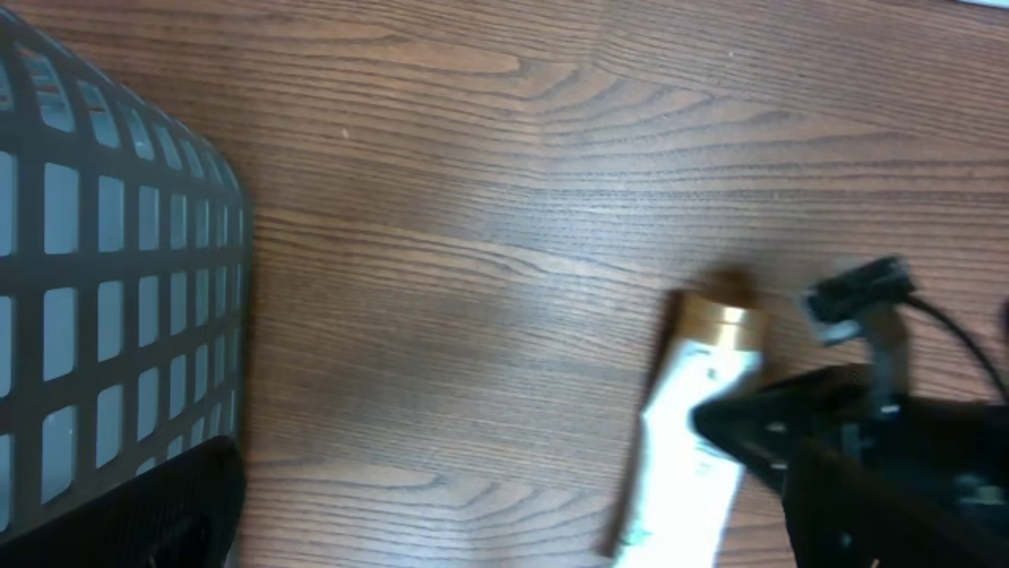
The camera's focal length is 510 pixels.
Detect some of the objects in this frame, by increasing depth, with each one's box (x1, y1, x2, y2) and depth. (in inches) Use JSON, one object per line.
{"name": "gray plastic basket", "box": [0, 9, 251, 543], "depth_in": 7.0}
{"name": "white bottle", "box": [615, 292, 766, 568], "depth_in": 12.8}

